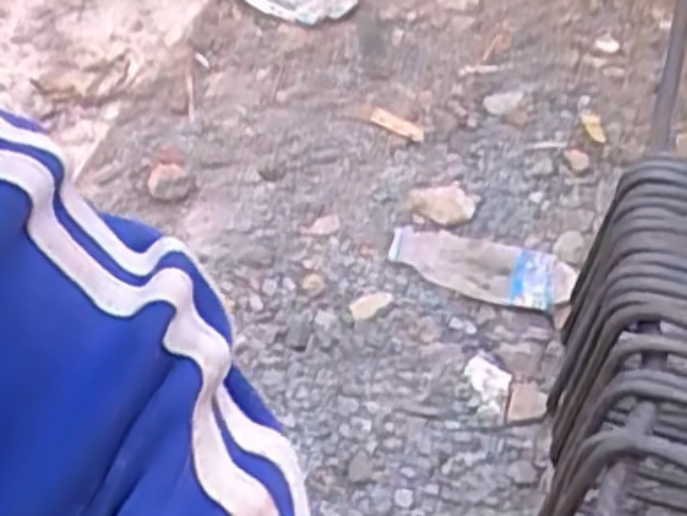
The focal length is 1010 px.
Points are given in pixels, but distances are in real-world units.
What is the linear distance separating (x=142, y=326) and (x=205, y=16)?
30.41 inches

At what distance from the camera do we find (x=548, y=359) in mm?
715

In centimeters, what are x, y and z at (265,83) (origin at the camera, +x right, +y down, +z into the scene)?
(-6.7, -15.0, 86.7)

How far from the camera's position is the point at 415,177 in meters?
0.817

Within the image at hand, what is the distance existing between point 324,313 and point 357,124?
0.629ft

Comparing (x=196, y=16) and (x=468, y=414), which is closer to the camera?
(x=468, y=414)

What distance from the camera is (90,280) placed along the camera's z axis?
7.82 inches

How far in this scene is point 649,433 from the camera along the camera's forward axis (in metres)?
0.400

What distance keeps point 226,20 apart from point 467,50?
22.4cm

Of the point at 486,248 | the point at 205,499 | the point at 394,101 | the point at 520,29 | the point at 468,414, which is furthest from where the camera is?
the point at 520,29

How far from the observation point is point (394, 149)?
835 mm

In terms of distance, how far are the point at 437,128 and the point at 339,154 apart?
0.097m

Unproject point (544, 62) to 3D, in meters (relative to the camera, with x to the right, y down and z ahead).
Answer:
(0.186, -0.181, 0.950)

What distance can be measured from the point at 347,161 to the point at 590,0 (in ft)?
1.151

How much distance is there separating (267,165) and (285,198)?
4.0 cm

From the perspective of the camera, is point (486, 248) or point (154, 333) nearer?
point (154, 333)

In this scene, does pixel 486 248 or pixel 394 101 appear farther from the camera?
pixel 394 101

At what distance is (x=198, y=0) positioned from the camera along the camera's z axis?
36.53 inches

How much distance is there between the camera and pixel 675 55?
31.04 inches

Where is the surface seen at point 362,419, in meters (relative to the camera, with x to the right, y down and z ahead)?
(0.012, 0.105, 0.664)

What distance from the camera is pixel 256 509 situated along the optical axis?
0.192 meters

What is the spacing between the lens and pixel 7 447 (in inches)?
7.15

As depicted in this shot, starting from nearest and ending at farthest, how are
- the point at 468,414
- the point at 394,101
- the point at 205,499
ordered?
1. the point at 205,499
2. the point at 468,414
3. the point at 394,101
